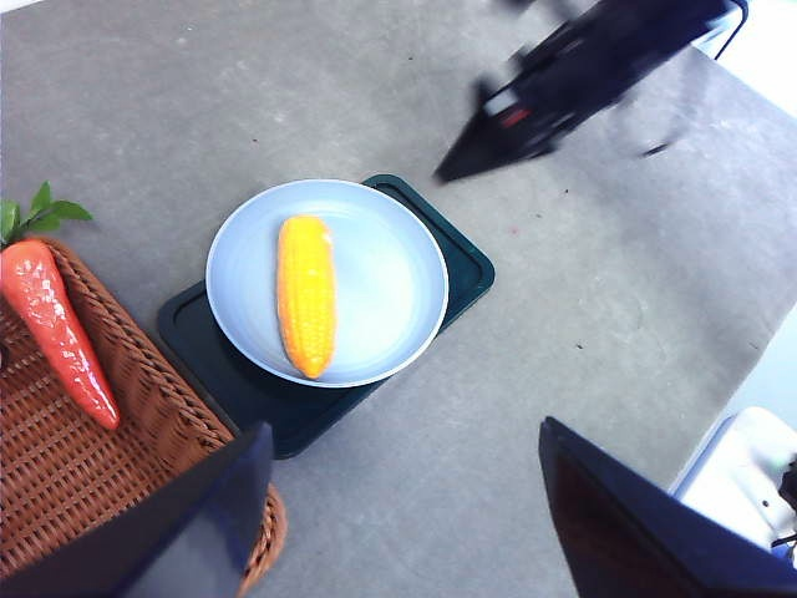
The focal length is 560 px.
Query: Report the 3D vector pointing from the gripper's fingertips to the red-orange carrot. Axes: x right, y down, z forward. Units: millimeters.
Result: (-249, -40, 252)
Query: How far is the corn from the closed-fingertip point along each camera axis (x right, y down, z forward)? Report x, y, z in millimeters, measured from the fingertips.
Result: (-83, -53, 331)
